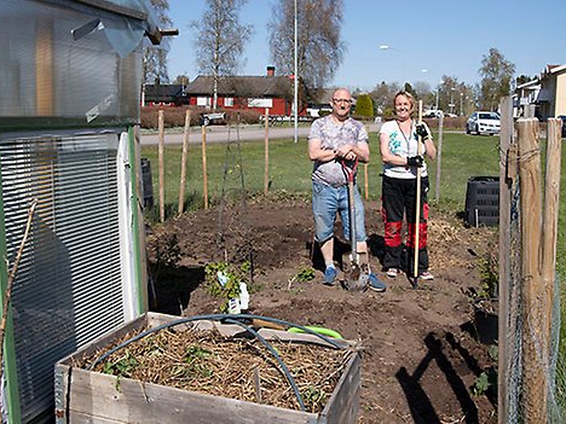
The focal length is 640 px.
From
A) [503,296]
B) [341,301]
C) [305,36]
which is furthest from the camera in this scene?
[305,36]

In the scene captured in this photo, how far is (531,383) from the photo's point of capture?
103 inches

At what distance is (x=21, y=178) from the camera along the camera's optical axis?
125 inches

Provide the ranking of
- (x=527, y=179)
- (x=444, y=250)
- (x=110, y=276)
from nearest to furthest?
(x=527, y=179) < (x=110, y=276) < (x=444, y=250)

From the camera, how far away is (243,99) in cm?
6031

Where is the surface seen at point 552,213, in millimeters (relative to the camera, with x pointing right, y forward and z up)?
(1113, 2587, -5)

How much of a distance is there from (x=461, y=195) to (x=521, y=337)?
1070cm

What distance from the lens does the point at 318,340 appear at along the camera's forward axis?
12.2 feet

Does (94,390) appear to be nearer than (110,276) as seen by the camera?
Yes

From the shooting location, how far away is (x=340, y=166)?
6082mm

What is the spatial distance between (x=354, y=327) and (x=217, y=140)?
2183cm

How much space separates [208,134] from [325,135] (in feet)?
83.1

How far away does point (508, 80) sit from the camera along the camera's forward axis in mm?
49789

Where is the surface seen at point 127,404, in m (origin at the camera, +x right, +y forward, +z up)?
(-0.74, 3.12, -0.92)

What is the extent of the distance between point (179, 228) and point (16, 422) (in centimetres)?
601

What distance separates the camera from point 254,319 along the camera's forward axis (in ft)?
12.5

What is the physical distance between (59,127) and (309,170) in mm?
13853

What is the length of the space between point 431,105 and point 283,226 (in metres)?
63.2

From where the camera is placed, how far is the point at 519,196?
2652 millimetres

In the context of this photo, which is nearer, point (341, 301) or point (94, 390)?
point (94, 390)

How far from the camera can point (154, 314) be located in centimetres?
404

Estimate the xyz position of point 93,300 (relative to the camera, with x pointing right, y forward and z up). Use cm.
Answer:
(-110, 385, -52)
